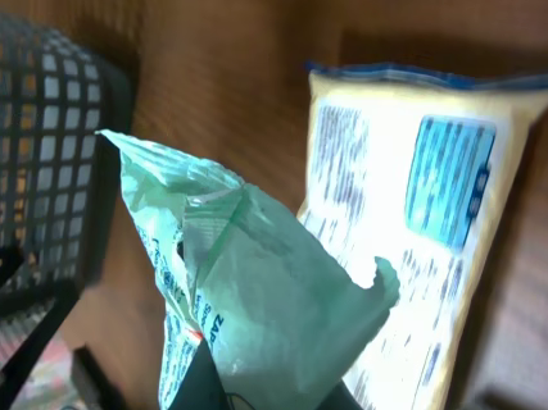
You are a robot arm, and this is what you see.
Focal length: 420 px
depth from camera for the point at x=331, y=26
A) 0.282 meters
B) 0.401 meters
A) 0.282 meters
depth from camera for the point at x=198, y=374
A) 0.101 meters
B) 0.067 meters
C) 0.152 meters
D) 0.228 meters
B) 0.067 meters
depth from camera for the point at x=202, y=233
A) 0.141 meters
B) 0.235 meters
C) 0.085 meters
C) 0.085 meters
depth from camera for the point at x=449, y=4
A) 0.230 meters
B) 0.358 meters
A) 0.230 meters
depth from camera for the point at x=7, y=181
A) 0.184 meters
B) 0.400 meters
B) 0.400 meters
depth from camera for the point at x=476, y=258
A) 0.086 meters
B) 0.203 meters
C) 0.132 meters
B) 0.203 meters
